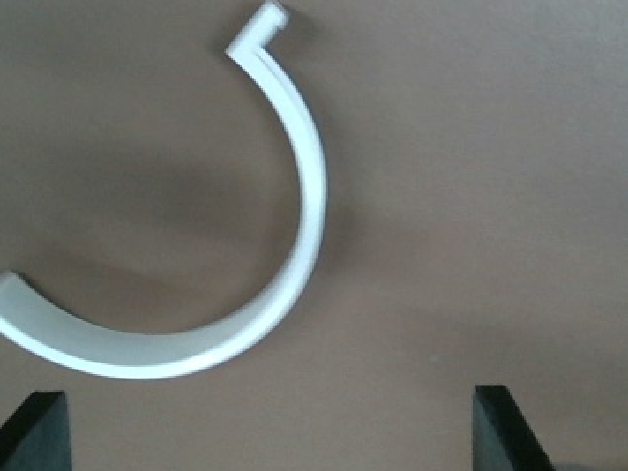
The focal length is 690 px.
> How far is the white curved handle beyond where the jaws currently end, along the gripper axis, in centimeters? Format: JSON
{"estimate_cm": 12.4}
> Relative to my fingertips, how far to the side is the white curved handle, in centimeters? Format: JSON Positive means right.
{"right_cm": -12.2}
